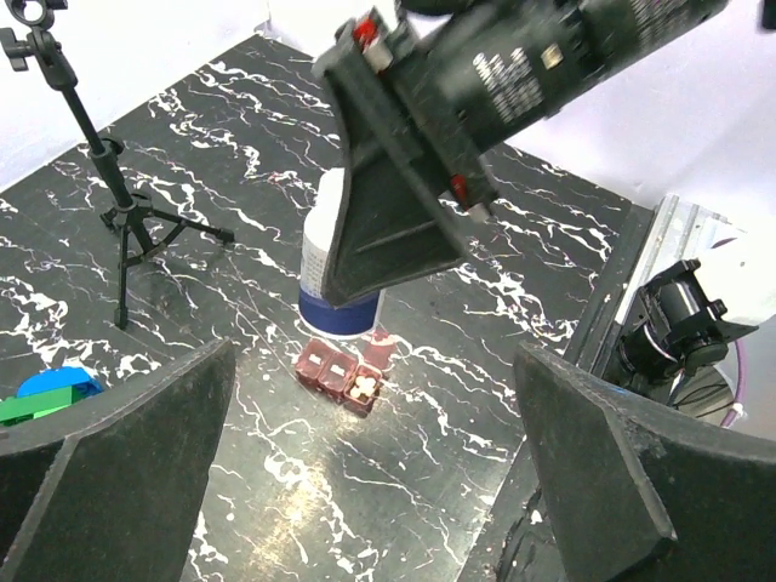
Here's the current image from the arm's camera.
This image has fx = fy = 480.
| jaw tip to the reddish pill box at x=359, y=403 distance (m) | 0.340 |
